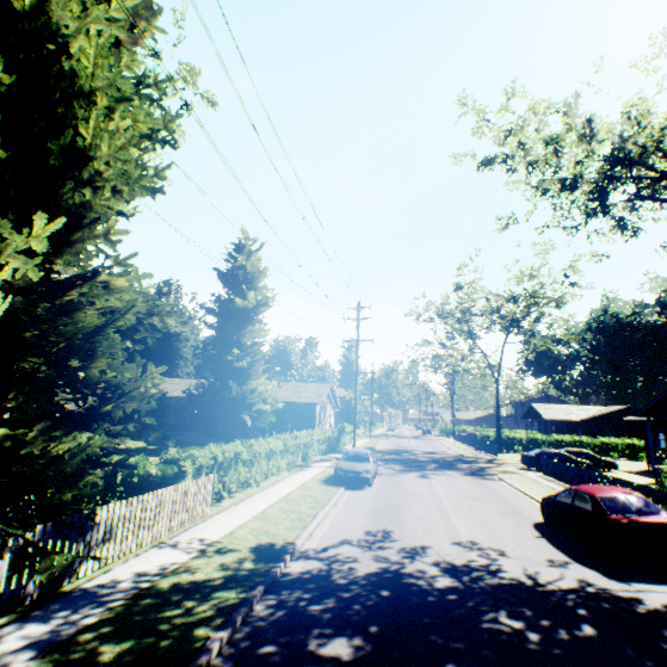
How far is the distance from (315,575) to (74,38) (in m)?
10.7

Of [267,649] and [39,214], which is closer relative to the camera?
[39,214]

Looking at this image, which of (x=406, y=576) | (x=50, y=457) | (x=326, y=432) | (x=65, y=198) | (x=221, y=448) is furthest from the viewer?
(x=326, y=432)

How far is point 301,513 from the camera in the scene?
12901mm

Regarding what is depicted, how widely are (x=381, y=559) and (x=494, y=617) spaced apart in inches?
123

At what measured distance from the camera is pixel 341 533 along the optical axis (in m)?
11.3

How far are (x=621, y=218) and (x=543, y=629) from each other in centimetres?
1596

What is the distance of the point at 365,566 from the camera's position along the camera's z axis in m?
8.95

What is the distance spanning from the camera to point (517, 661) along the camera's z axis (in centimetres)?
564

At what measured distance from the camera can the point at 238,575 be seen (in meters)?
7.78

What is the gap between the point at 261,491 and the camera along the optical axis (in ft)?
53.4

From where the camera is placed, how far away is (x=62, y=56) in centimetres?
591

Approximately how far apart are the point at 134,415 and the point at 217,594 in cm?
362

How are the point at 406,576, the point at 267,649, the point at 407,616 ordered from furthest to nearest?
the point at 406,576
the point at 407,616
the point at 267,649

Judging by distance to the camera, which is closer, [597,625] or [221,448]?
[597,625]

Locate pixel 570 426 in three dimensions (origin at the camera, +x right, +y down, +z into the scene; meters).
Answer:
(35.88, 14.23, 58.48)

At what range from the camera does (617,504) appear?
10674mm

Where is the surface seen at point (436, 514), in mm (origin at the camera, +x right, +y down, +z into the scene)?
(3771, 6743, 14162)

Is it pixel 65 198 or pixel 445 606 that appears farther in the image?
pixel 445 606

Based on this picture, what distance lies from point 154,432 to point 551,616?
7962mm

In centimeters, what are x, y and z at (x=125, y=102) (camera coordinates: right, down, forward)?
(-376, -416, 684)

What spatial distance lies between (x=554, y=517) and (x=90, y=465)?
13.8 m

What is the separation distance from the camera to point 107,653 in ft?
16.8
